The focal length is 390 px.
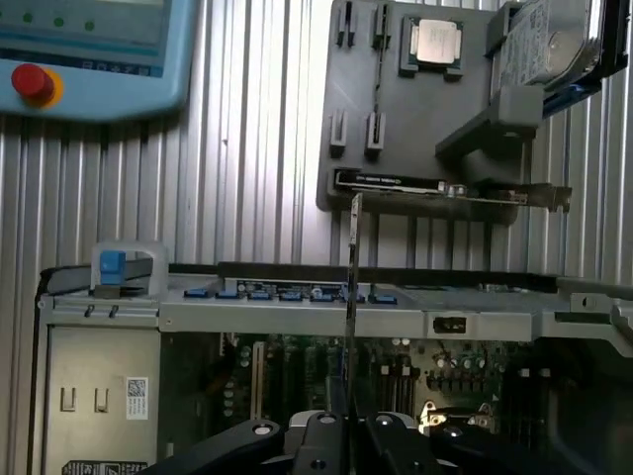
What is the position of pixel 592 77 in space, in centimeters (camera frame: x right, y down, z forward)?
(18.9, -11.2, 26.2)

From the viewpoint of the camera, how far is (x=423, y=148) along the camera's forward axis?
1.303 ft

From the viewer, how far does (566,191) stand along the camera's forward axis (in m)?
0.279

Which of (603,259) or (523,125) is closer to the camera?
(523,125)

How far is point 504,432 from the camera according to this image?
0.384 m

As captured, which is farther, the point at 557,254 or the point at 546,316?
the point at 557,254

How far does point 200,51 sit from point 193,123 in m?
0.074

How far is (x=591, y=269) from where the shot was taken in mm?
408

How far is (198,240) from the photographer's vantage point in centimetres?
39.7

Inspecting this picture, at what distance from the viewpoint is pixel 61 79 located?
0.356 meters

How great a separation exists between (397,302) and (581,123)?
0.320 meters

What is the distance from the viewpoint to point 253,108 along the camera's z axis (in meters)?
0.401

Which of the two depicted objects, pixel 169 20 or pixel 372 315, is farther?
pixel 169 20

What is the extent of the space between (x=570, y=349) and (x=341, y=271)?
22.1 cm

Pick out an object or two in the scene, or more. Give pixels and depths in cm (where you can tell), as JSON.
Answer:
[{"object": "ram", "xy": [353, 296]}, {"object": "motherboard", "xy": [297, 366], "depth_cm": 38.0}]

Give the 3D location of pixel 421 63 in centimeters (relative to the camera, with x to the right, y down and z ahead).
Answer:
(10.7, -17.9, 38.8)

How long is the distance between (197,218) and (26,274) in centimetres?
18.1

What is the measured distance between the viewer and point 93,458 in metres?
0.229
